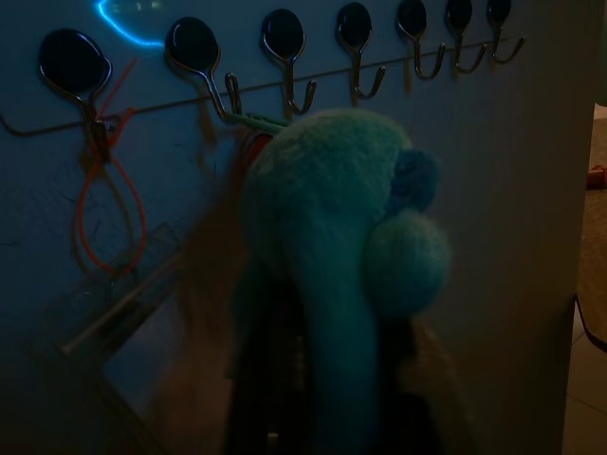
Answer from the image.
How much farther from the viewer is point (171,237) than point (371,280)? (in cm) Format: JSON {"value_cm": 10}
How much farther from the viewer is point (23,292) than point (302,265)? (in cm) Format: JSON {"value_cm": 7}
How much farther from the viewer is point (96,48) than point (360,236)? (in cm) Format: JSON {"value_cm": 6}
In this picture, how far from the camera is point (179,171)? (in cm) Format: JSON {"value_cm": 17}
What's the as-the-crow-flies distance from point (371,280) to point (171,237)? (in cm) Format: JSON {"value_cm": 12}
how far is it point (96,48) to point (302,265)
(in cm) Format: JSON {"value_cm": 12}
